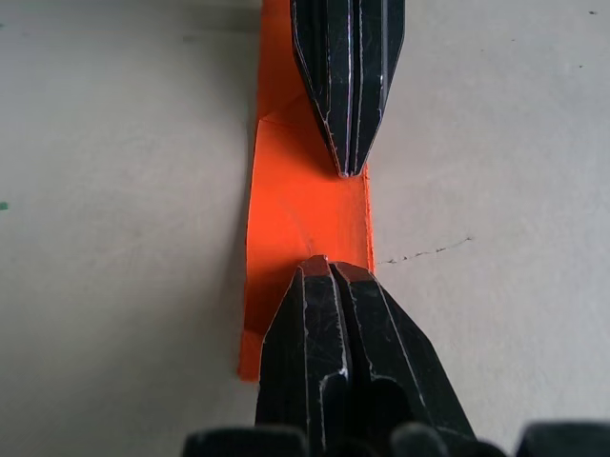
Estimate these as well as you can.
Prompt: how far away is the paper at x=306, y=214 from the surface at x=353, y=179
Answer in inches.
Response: 0.8

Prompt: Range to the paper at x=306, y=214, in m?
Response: 0.114

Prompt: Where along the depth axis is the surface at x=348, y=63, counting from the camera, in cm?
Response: 10.5

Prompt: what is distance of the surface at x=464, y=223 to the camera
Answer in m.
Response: 0.121

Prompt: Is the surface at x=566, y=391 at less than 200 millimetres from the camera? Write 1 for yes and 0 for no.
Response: 1

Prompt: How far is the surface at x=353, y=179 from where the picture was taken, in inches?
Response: 4.7

